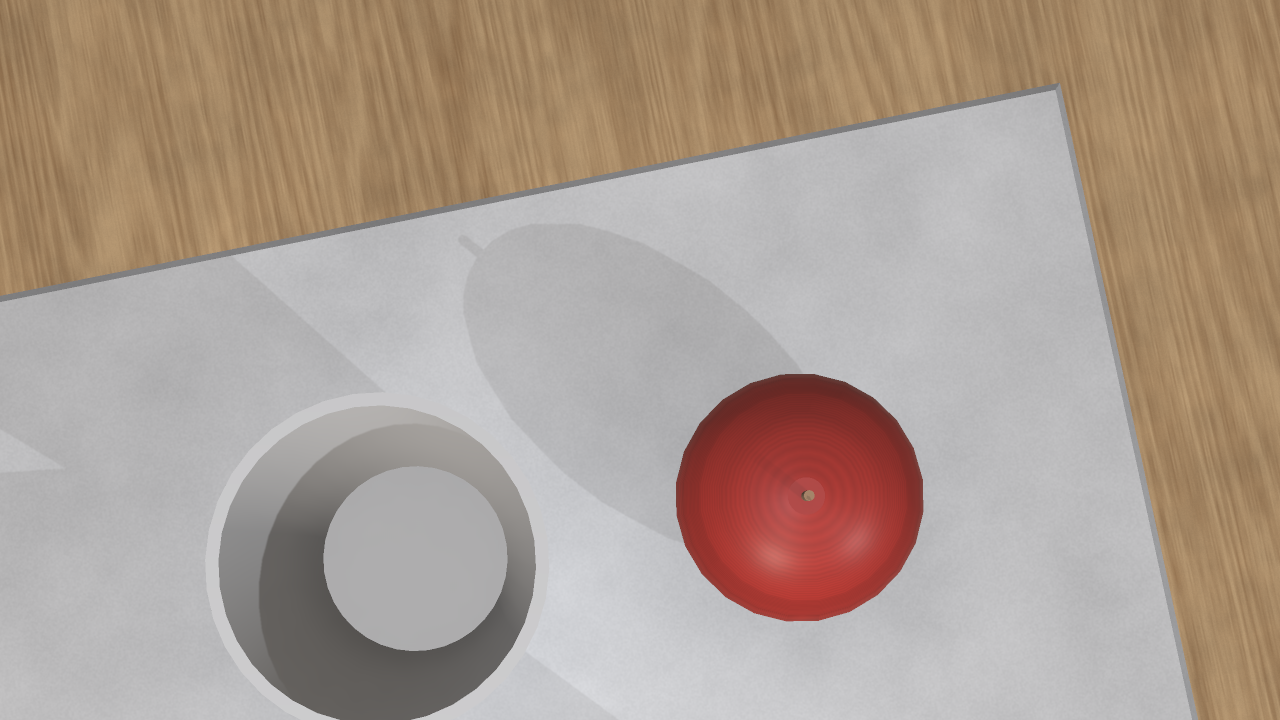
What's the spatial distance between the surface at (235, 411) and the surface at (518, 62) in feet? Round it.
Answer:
It comes to 3 feet.
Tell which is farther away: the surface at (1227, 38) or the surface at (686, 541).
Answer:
the surface at (1227, 38)
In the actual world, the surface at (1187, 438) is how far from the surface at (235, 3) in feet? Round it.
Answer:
Around 2 feet, point to point.
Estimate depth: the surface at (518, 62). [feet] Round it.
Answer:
5 feet, roughly.
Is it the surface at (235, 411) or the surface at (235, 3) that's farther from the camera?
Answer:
The surface at (235, 3), I'd say.
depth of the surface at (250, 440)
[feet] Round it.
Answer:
Somewhere near 2 feet.
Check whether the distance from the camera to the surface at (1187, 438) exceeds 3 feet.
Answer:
Yes.
